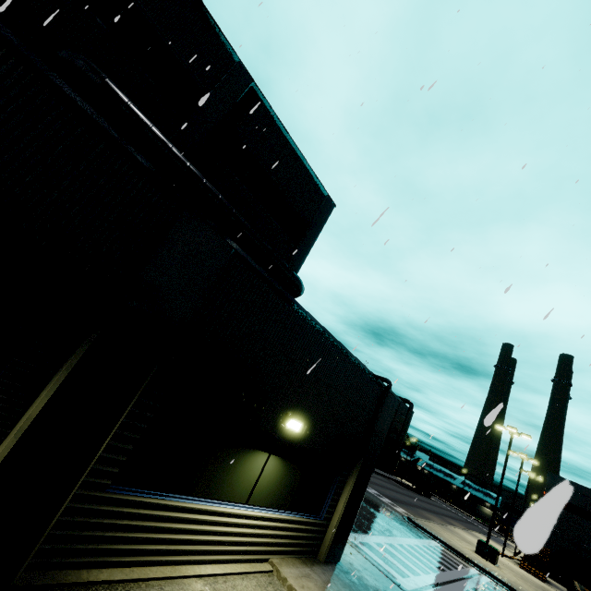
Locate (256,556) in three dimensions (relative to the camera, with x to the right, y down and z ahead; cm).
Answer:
(-85, 566, 641)

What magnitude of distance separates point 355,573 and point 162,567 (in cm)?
611

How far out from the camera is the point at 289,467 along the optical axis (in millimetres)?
7035

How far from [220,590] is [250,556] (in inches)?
48.9

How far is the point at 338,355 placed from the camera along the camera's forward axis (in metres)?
7.68

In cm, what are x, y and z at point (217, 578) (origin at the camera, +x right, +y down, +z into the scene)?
(-143, 520, 543)

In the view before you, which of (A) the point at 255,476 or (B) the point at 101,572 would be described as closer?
(B) the point at 101,572

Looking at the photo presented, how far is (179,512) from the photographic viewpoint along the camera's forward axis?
5043mm

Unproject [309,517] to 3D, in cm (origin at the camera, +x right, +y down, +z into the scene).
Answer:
(37, 575, 766)

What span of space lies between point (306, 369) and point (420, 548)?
1696cm

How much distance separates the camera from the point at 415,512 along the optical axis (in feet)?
97.5

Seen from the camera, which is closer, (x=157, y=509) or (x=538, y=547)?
(x=538, y=547)

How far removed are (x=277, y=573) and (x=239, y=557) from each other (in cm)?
109

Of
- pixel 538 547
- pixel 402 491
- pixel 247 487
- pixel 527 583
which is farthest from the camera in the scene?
pixel 402 491

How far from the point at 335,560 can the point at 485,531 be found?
69021 mm

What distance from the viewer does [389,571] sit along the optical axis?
10.6m

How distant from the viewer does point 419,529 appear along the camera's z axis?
69.7 feet

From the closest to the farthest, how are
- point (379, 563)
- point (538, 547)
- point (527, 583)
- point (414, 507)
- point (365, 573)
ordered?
point (538, 547) → point (365, 573) → point (379, 563) → point (527, 583) → point (414, 507)

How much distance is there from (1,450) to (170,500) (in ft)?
8.59

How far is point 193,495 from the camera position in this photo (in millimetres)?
5332

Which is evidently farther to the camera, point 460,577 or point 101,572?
point 460,577

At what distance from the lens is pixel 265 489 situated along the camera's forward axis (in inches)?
259

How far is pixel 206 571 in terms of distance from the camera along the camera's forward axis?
5375 mm
